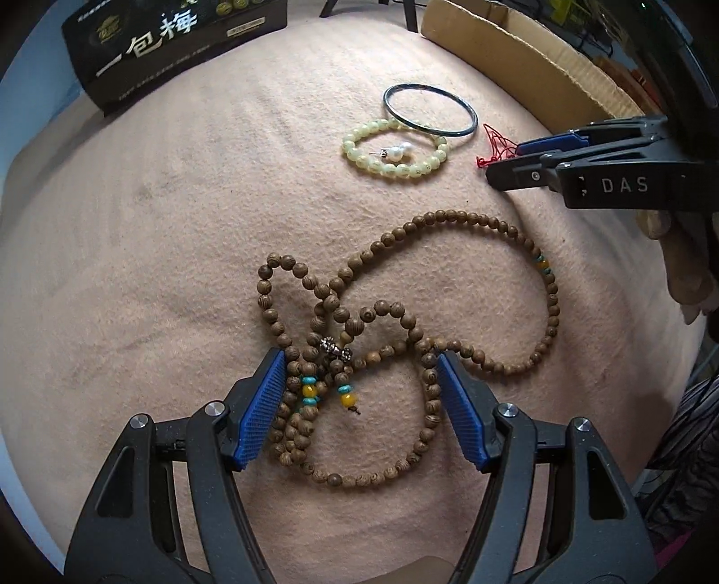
Prompt: I'd like the distance from the camera to point (151, 327). In millimetres, please.
Response: approx. 111 millimetres

Prompt: Could you work out the distance between point (347, 53) and point (583, 345)? In millimetres, please.
Response: approx. 296 millimetres

Prompt: what is distance of point (199, 276) to the camera
In millimetres, please.
Response: approx. 121 millimetres

Prompt: Tell me the distance from the viewpoint to point (416, 68). In millimetres, please.
Response: approx. 187 millimetres

Prompt: What is the distance between the camera and point (575, 226)? In millimetres, please.
Response: approx. 149 millimetres

Prompt: please estimate depth for point (347, 53)
In millimetres, please.
Response: approx. 189 millimetres

